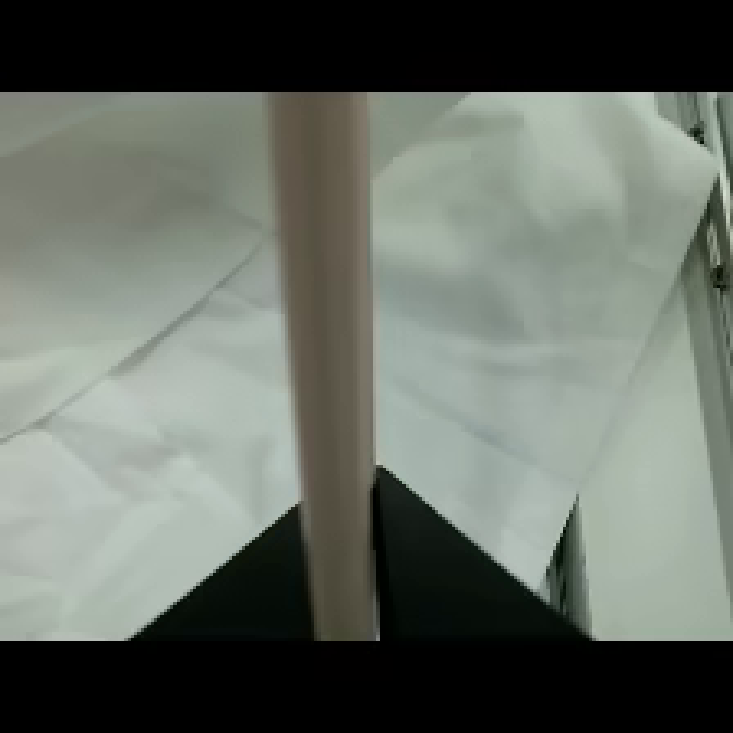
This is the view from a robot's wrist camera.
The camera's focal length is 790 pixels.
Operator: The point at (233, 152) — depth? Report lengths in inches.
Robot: I'd estimate 12.0 inches.
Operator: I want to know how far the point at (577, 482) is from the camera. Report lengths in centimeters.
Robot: Close to 30.3 centimeters.
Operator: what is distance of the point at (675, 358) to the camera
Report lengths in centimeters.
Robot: Its depth is about 32.6 centimeters.
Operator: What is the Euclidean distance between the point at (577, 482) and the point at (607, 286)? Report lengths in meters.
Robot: Just about 0.084 meters.
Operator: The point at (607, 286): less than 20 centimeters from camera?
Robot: No
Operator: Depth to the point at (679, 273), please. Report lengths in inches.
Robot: 13.2 inches.
